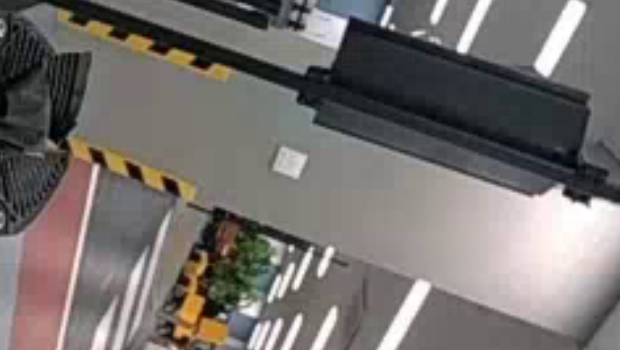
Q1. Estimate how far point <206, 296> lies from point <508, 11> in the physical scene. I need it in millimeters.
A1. Roughly 6737 millimeters.

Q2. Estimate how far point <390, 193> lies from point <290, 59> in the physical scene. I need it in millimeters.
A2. Roughly 731 millimeters.

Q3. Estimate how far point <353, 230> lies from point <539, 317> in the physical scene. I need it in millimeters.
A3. Roughly 901 millimeters.

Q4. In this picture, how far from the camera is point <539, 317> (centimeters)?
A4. Roughly 268 centimeters.

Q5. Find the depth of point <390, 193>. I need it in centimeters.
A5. Roughly 250 centimeters.

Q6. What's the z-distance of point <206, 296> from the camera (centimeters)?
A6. Roughly 976 centimeters.

